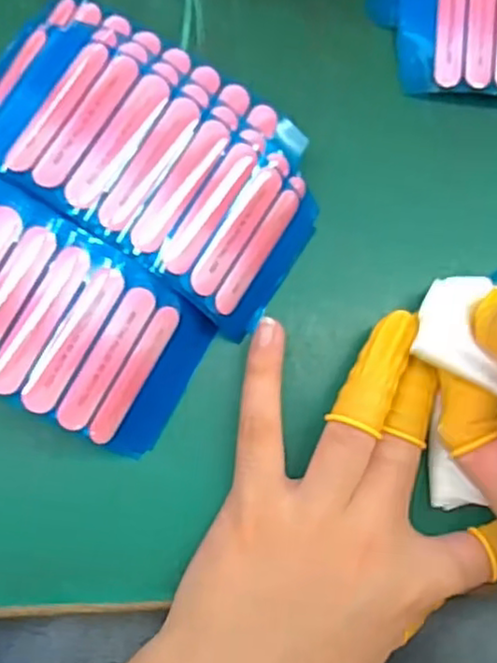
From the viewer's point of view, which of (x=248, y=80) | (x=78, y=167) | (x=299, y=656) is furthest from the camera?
(x=248, y=80)

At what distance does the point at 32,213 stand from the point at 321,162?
11.2 cm

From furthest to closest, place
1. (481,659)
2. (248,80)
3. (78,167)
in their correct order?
(481,659), (248,80), (78,167)

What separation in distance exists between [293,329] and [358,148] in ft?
0.252

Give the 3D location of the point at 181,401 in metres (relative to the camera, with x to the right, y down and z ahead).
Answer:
(-0.024, 0.027, 0.255)

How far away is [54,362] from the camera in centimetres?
22.0

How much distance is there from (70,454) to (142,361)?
0.047m

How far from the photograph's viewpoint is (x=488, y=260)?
0.892 feet

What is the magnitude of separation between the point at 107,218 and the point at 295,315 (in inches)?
3.04

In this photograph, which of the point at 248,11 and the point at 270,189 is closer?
the point at 270,189

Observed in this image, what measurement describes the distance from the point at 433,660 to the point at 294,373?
308 millimetres

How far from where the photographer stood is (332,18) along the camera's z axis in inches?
11.20

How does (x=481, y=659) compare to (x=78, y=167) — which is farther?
(x=481, y=659)

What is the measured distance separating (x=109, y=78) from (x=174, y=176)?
0.037 meters

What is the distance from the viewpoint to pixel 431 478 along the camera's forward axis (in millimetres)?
249

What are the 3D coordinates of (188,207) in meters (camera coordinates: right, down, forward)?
(-0.019, -0.040, 0.234)

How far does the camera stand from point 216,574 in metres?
0.222

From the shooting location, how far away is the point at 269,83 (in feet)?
0.916

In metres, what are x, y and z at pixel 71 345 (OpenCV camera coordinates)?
(-0.056, 0.005, 0.222)

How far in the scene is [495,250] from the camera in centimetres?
27.4

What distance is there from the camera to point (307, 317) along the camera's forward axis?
262 millimetres

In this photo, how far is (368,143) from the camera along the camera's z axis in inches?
10.83

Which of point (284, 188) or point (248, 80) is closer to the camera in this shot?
point (284, 188)
